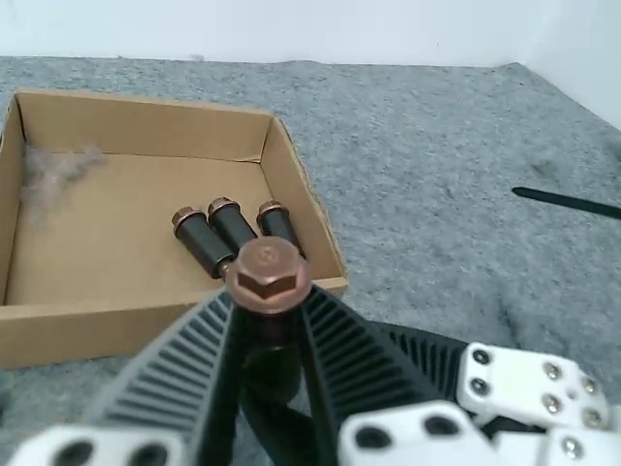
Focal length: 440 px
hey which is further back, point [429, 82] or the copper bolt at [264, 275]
point [429, 82]

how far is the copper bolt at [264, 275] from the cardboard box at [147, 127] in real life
24.3 cm

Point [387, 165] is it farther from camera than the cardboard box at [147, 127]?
yep

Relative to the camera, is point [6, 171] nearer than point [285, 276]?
nope

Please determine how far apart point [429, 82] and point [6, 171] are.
48.2 cm

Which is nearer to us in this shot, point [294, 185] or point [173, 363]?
point [173, 363]

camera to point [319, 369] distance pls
9.4 cm

